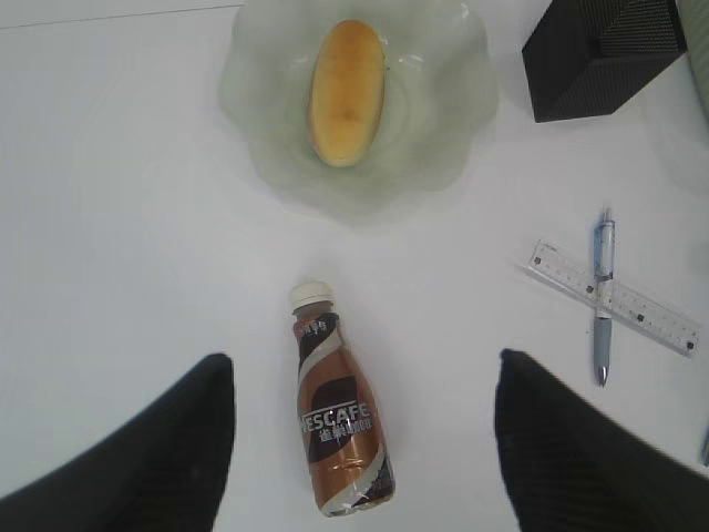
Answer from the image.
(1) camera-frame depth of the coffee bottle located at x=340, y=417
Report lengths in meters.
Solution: 0.380m
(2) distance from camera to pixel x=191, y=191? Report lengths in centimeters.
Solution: 46.3cm
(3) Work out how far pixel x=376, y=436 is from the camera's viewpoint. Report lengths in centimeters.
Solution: 38.5cm
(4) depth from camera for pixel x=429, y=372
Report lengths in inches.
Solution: 17.5in
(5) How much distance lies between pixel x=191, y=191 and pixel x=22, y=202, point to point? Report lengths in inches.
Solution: 5.4in
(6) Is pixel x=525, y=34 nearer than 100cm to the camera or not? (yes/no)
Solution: Yes
